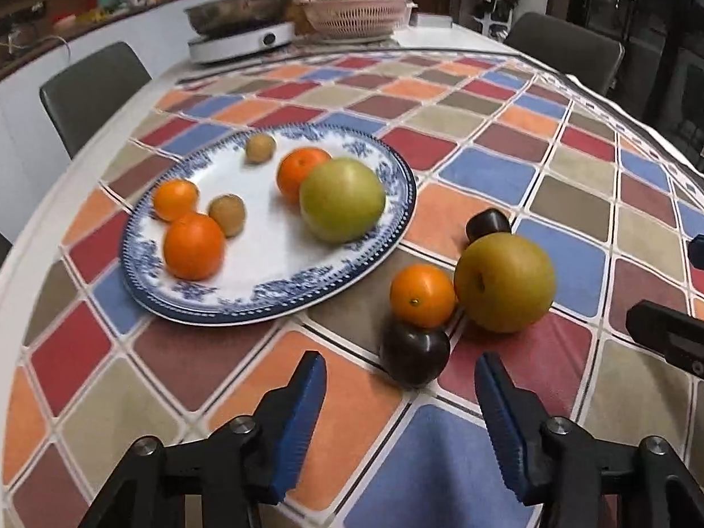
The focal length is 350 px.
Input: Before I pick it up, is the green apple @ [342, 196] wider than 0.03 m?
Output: Yep
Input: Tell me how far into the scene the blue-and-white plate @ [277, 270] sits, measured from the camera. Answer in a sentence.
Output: The distance from the camera to the blue-and-white plate @ [277, 270] is 0.19 m.
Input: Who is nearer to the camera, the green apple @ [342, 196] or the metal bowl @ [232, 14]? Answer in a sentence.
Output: Measured from the camera, the closer of the green apple @ [342, 196] and the metal bowl @ [232, 14] is the green apple.
